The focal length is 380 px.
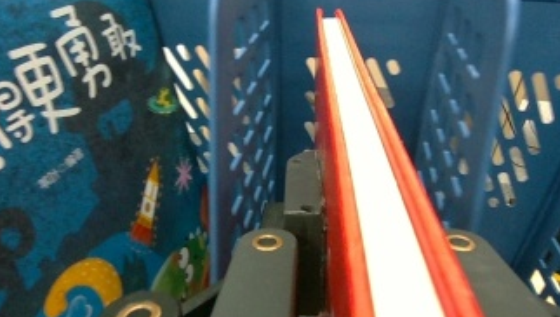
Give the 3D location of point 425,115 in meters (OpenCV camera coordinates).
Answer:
(0.076, -0.022, 0.191)

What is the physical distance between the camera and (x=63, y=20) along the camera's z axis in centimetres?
14.4

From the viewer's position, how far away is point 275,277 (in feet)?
0.204

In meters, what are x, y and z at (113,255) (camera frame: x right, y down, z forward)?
(-0.072, 0.042, 0.169)

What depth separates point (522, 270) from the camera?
23.3cm

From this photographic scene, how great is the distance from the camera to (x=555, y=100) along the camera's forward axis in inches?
7.05

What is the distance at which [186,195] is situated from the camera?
23.5 centimetres

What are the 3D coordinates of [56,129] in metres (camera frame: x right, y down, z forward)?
(-0.080, -0.010, 0.141)

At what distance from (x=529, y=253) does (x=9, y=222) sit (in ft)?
0.870

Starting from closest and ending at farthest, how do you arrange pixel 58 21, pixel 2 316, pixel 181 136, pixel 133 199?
pixel 2 316, pixel 58 21, pixel 133 199, pixel 181 136

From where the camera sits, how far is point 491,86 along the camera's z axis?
102 millimetres

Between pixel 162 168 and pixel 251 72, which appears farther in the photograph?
pixel 162 168

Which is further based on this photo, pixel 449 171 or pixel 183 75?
pixel 183 75

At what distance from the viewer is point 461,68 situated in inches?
5.30

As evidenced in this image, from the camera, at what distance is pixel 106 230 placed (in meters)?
0.165

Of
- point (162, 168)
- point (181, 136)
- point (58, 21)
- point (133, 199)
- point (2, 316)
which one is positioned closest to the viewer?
point (2, 316)

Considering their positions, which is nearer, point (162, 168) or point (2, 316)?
point (2, 316)

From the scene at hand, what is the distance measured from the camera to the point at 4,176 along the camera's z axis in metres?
0.121

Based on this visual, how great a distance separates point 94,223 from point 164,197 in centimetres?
5.4

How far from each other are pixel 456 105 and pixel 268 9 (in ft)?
0.304

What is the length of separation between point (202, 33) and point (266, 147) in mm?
69

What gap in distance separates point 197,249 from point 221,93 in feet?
0.508

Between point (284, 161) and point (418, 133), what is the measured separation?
7.9 centimetres
